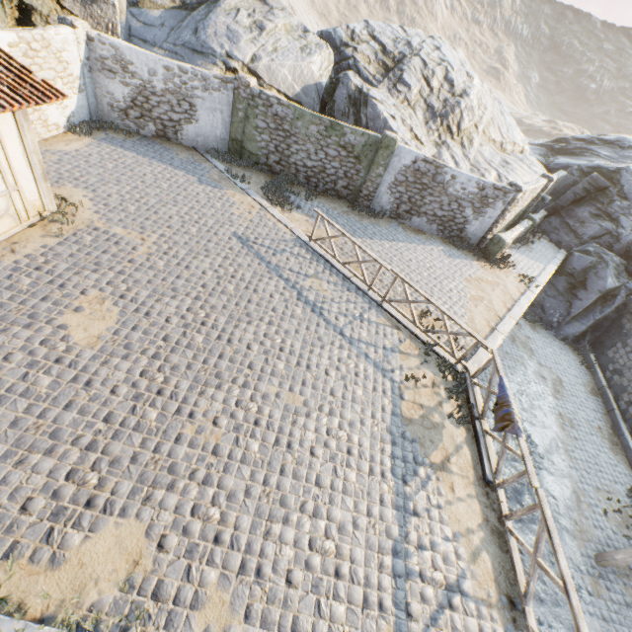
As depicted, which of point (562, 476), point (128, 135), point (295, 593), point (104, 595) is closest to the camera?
point (104, 595)

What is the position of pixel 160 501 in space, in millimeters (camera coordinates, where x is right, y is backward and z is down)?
(-2488, -5055, 2962)

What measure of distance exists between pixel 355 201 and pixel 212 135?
7010mm

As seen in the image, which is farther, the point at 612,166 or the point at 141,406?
the point at 612,166

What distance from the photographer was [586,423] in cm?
1421

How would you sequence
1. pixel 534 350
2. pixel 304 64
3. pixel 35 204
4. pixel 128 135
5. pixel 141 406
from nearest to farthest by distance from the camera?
pixel 141 406
pixel 35 204
pixel 128 135
pixel 304 64
pixel 534 350

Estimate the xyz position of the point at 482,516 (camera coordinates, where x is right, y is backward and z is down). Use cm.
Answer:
(338, -641, 408)

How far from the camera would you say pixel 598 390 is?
16.1 metres

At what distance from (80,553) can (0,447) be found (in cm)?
213

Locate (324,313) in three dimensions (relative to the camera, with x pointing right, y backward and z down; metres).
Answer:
(0.25, -9.23, -0.07)

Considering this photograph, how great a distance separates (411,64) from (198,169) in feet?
48.2

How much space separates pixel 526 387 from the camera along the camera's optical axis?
48.3 ft

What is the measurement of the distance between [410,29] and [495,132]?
30.0 ft

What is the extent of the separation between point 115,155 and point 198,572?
44.3 feet

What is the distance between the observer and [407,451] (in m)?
6.93

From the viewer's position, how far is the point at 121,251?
8.59 m

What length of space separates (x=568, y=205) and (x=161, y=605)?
26628 millimetres

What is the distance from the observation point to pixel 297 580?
16.0ft

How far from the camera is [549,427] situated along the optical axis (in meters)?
13.4

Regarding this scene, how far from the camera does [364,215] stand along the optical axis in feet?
47.9

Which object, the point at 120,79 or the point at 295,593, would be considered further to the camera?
the point at 120,79

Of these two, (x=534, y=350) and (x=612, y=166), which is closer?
(x=534, y=350)

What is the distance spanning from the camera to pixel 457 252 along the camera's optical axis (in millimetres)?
14805
